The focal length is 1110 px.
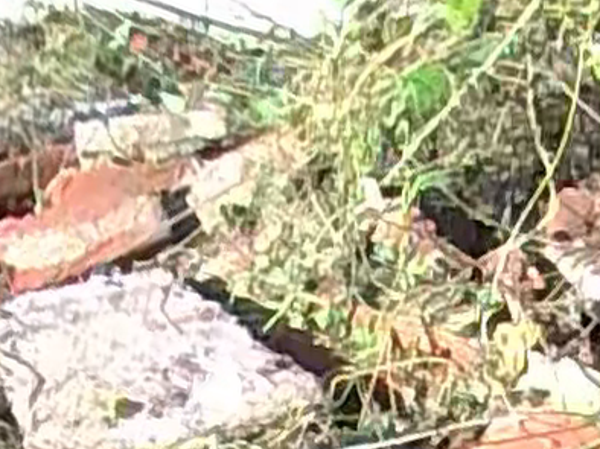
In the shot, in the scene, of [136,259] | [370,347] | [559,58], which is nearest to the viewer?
[559,58]

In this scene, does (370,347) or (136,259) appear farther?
(136,259)

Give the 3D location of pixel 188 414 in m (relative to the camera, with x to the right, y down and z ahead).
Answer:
(-0.116, 0.198, 1.163)

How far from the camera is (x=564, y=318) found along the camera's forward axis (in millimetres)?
1256

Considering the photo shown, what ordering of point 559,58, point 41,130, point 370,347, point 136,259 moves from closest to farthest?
1. point 559,58
2. point 370,347
3. point 136,259
4. point 41,130

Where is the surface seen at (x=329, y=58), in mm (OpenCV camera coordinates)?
(38, -207, 1413)

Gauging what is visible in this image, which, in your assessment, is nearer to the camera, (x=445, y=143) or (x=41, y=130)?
(x=445, y=143)

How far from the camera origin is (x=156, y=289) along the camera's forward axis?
1352mm

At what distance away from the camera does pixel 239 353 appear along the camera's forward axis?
49.48 inches

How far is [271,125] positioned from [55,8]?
1.115m

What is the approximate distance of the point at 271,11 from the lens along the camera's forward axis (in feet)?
7.819

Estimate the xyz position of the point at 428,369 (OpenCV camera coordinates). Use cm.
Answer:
(14.9, 16.7, 127.5)

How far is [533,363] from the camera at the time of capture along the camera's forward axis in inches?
47.72

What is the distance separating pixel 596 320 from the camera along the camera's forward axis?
131.0cm

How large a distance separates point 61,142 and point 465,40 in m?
0.763

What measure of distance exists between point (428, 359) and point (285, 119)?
398 millimetres

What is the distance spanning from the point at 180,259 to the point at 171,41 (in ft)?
3.311

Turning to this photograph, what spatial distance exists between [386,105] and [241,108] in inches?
16.07

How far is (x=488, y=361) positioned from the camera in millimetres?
1228

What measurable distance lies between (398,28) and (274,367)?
1.358 ft

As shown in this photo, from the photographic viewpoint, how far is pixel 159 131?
164.0 centimetres

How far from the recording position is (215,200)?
1.562 m

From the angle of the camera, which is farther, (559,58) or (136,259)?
(136,259)
